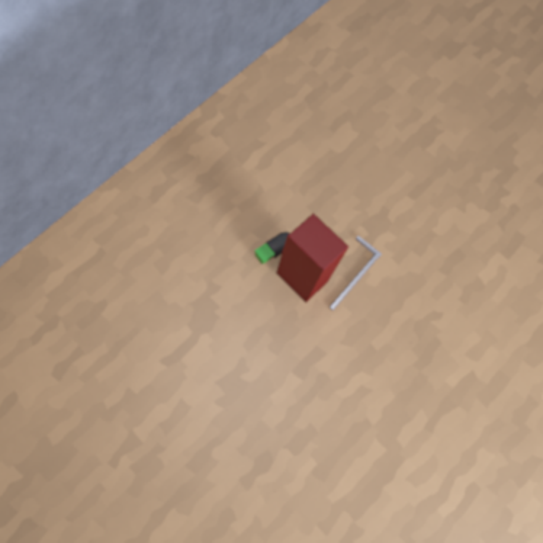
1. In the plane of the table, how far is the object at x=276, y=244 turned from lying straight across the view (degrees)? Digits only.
37
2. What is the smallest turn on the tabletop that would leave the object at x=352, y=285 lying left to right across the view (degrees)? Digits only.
50
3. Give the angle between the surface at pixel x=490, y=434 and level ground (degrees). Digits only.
0
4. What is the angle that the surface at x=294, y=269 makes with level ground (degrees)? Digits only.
90
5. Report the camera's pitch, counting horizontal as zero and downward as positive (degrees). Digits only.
70
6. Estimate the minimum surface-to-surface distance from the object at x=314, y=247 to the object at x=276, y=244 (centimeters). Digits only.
0.8
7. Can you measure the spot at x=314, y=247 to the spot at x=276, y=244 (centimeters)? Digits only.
9.4
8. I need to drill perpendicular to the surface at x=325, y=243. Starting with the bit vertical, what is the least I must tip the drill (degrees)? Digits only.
0
